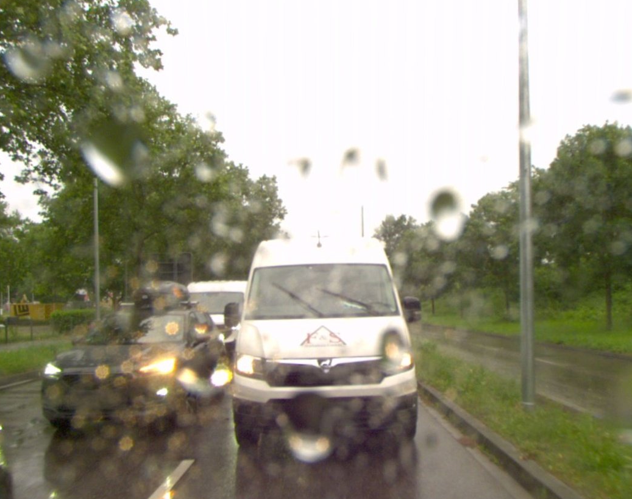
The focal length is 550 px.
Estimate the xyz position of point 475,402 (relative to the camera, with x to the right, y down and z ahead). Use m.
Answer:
(2.36, 2.26, 7.93)

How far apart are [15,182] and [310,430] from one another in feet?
47.0

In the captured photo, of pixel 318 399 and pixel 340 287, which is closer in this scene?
pixel 318 399

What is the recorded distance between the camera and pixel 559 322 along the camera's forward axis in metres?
33.8

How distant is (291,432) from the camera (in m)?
5.16

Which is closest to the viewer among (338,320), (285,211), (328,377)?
(328,377)

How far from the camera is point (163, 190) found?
81.5 feet

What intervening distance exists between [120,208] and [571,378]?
2073 centimetres

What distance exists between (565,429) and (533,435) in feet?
3.08

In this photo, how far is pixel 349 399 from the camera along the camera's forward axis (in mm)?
5273

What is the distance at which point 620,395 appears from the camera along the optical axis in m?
10.5

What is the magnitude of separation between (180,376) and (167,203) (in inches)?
821

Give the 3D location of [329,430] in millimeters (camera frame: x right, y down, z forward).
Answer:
(134, 1785, 5287)

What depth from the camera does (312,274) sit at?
23.3 ft

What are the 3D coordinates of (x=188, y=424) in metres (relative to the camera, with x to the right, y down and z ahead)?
(-1.70, 2.35, 7.19)

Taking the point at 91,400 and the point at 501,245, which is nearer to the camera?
the point at 91,400

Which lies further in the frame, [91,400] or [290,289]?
[290,289]

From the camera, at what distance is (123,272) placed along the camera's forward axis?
4942cm

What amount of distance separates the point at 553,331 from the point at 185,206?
63.5ft

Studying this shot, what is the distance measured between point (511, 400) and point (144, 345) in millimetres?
5775

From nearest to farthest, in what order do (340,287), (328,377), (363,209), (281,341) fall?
(328,377)
(281,341)
(340,287)
(363,209)

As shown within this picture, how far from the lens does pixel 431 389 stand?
932cm

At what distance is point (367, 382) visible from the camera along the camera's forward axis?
17.8ft
